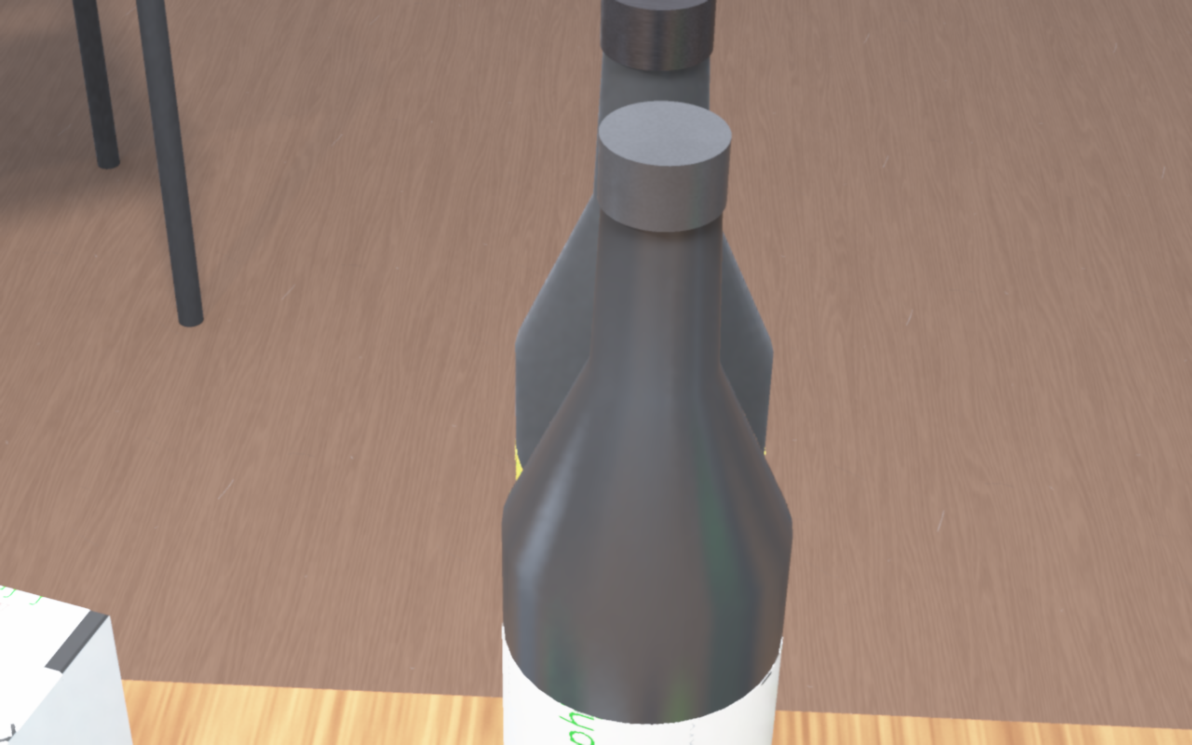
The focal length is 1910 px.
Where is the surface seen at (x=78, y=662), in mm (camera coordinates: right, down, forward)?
(-147, 82, 543)

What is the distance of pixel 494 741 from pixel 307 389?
138.4 cm

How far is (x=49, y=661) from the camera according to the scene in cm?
53.8

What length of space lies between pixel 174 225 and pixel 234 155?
0.41 m

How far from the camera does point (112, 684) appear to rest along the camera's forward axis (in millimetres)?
566

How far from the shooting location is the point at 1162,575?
182.4cm

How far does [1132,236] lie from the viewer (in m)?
2.32

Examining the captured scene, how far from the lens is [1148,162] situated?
2467 mm

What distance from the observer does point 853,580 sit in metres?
1.81

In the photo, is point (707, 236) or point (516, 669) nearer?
point (707, 236)

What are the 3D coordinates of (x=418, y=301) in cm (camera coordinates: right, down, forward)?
(-20.2, -8.1, 217.7)

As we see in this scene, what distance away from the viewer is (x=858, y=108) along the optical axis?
2570 mm

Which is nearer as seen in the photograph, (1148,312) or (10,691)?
(10,691)

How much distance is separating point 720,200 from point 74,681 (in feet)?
0.80

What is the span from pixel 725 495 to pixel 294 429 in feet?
5.09

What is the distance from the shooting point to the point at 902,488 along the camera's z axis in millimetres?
1923

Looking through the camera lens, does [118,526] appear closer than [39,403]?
Yes

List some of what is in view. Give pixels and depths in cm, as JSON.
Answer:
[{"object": "bottle", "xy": [648, 483], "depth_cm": 46.0}]
